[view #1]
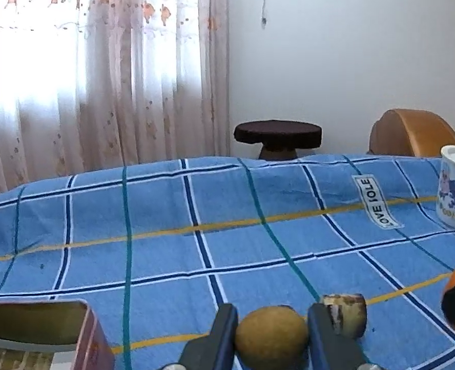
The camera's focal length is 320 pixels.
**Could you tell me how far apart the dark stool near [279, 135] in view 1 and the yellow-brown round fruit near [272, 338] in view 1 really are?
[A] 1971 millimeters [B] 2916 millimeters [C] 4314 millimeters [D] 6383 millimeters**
A

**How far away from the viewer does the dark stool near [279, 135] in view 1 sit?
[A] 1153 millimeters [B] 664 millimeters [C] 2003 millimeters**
C

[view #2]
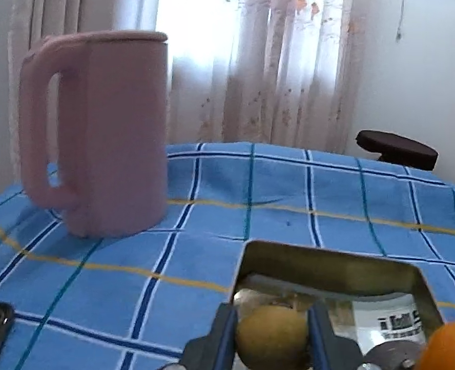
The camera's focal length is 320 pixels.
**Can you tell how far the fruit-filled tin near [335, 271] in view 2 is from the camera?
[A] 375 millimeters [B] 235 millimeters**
B

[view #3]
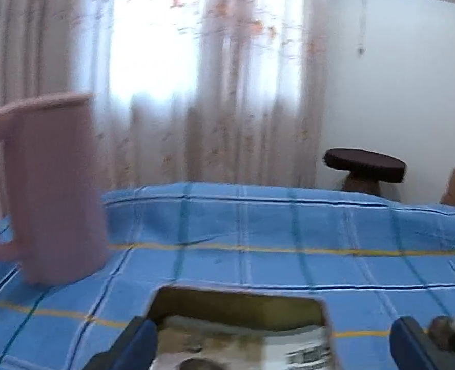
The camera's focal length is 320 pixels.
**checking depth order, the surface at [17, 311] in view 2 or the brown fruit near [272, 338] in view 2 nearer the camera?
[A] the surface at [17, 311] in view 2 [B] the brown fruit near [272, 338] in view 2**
B

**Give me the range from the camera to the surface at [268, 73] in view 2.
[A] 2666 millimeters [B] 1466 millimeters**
B

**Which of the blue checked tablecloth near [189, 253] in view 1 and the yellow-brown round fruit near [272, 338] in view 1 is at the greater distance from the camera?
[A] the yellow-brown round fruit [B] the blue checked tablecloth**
B

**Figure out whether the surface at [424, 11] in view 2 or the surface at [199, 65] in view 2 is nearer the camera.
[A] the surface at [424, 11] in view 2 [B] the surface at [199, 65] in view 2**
B

